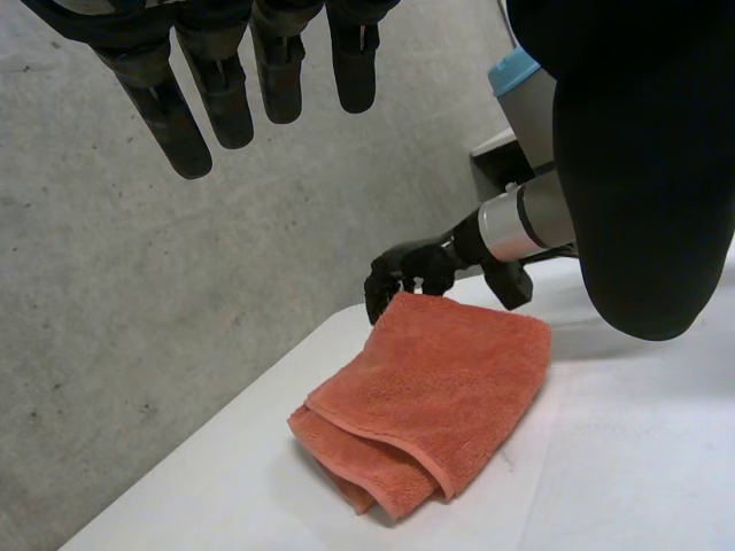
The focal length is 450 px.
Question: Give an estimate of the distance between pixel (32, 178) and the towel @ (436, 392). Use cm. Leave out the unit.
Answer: 59.2

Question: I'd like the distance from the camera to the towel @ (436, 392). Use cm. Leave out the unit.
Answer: 38.1

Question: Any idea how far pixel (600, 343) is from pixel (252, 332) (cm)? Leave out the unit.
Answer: 57.4

